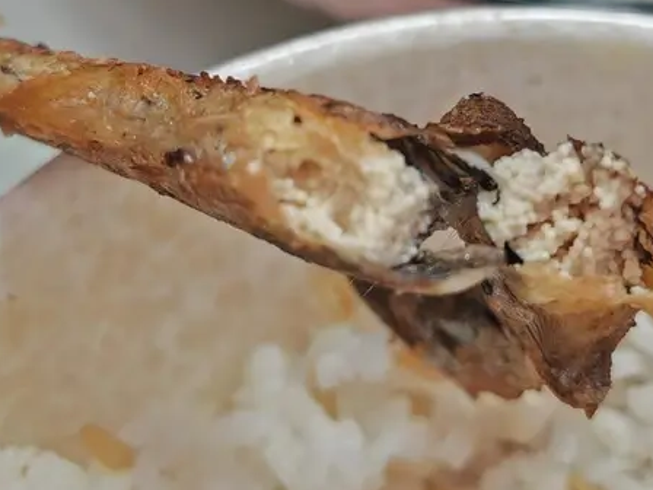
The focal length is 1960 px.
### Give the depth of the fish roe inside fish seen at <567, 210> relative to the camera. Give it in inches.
6.7 inches

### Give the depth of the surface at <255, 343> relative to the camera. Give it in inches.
9.0 inches

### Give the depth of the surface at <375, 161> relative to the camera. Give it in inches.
6.5 inches

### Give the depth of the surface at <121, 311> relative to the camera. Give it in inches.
8.4 inches

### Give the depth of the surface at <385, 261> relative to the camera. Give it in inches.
6.4 inches

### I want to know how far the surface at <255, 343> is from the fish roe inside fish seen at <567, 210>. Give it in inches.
2.7 inches

